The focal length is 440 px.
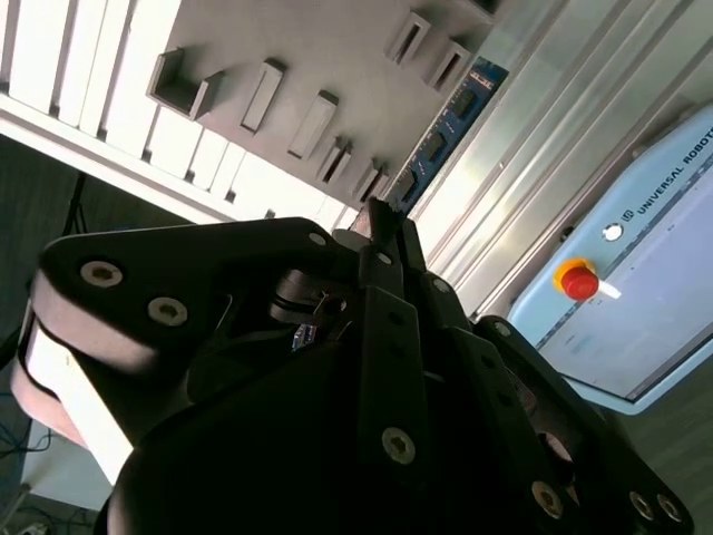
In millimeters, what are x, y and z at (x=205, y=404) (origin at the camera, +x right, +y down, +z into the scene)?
(-23, 21, 67)

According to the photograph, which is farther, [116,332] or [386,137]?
[386,137]

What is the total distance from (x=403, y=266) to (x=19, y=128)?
403 mm

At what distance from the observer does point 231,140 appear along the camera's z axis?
372 millimetres

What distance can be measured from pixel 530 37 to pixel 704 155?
16.4 centimetres

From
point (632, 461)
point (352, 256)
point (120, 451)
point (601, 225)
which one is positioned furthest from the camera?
point (601, 225)

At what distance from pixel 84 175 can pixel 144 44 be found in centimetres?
101.1

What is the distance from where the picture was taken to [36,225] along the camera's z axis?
1.332 m

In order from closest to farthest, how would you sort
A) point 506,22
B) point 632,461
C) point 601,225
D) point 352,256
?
point 632,461 < point 352,256 < point 506,22 < point 601,225

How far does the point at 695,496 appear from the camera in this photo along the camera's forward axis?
2.094 metres

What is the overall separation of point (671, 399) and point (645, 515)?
211.7 centimetres

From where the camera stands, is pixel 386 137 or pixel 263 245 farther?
pixel 386 137

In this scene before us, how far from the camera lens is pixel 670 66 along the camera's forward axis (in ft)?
1.126

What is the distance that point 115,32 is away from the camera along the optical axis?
1.107 ft

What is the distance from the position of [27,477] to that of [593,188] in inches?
88.64

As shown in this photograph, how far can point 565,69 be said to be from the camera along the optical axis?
1.134 feet

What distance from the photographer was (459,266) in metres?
0.442

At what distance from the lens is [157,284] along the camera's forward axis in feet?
0.259

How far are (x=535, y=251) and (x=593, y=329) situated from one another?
0.320 feet

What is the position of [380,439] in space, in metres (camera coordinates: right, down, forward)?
(0.004, 0.026, 0.066)

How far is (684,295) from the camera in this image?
41.7cm

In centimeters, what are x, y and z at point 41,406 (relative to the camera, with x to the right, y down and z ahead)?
(-6.2, 2.8, 8.6)
